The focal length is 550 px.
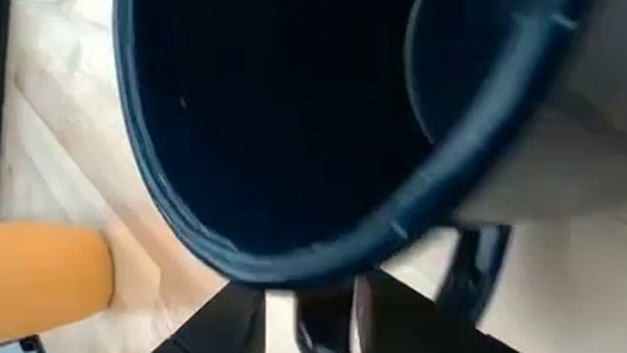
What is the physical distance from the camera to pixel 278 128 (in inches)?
4.60

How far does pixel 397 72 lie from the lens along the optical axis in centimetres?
14.5

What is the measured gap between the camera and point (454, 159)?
0.204 ft

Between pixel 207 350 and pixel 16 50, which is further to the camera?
pixel 16 50

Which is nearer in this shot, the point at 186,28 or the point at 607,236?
the point at 186,28

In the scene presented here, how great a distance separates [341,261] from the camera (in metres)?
0.07

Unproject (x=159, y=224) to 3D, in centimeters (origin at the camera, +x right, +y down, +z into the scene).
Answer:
(-8.7, 2.7, 30.1)

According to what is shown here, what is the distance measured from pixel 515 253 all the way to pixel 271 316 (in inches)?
4.36

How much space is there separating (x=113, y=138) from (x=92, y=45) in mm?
77

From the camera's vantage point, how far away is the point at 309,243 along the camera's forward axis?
8.1 cm

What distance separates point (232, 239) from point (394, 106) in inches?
2.77

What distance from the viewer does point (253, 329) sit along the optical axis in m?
0.08

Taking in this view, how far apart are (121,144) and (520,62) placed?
31.6 cm

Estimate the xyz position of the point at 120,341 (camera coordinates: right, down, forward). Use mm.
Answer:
(-127, 108, 345)

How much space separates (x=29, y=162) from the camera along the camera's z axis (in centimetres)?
50.4

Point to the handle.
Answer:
[326, 343]

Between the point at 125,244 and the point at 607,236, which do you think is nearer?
the point at 607,236

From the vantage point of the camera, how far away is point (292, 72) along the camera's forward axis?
125mm
